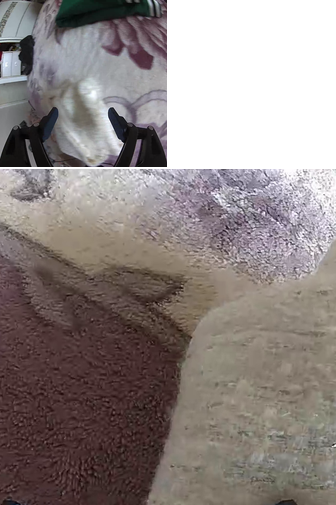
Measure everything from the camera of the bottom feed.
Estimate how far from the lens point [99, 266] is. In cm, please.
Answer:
Approximately 20.3 cm
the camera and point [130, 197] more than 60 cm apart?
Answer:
No
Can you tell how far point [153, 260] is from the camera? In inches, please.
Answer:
Approximately 8.3 in
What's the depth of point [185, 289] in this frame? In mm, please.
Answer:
Approximately 207 mm
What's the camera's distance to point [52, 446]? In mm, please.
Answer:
Approximately 160 mm
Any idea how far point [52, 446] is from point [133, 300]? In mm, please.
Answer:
Approximately 96 mm
